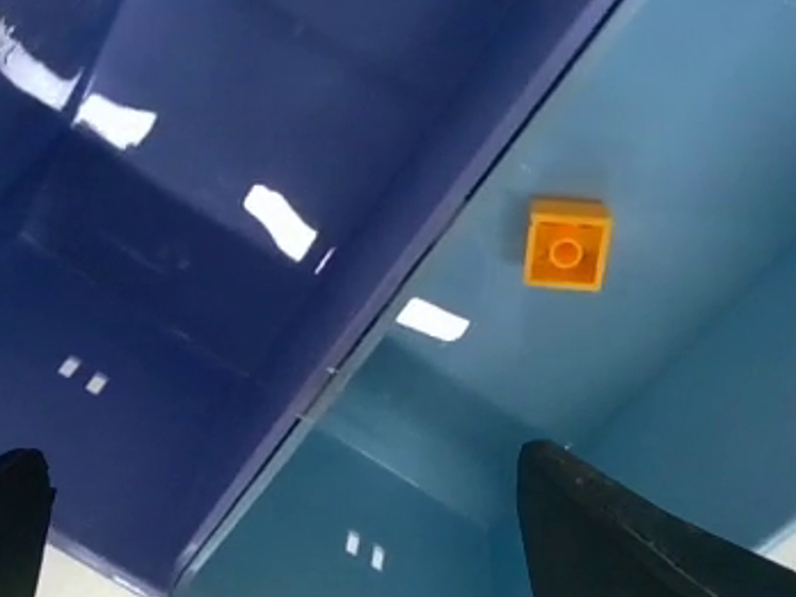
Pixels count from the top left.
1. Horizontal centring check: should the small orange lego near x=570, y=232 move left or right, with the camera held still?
left
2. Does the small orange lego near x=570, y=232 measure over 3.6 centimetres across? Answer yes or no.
no
